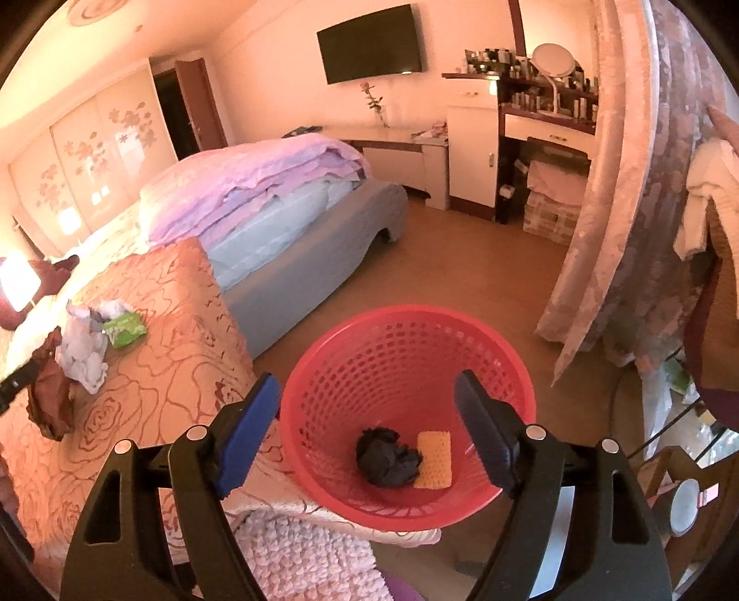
Q1. From the camera, how far is pixel x=226, y=269 in m?
A1. 0.844 m or so.

Q2. Would you say pixel x=227, y=146 lies more than 2 m from where the camera is? Yes or no?
A2. Yes.

Q3. How far does the camera sit from pixel x=342, y=290 in m?
A3. Roughly 1.153 m.

Q4. Depth reading at pixel x=280, y=328 in m?
A4. Pixel x=280, y=328 sits about 0.994 m away.

Q5. Give me the depth of pixel x=427, y=73. Answer in m.
A5. Around 1.349 m.

Q6. Which one is closer up, pixel x=516, y=431 or pixel x=557, y=108?
A6. Pixel x=516, y=431, by the look of it.

